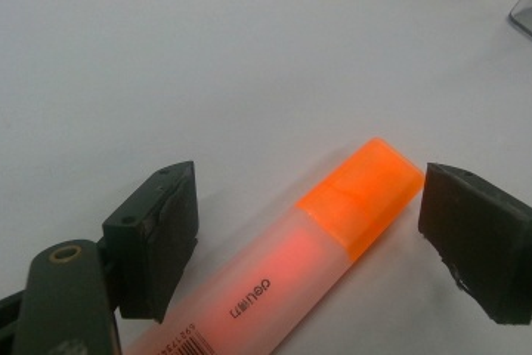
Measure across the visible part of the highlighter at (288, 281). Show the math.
True size ≈ 2.4 cm
Edges: (254, 240), (310, 306)
Apparent size = √((310 − 254)² + (306 − 240)²) = 87 px
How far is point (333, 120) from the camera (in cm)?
13.3
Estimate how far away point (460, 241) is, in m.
0.078
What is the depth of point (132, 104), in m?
0.128
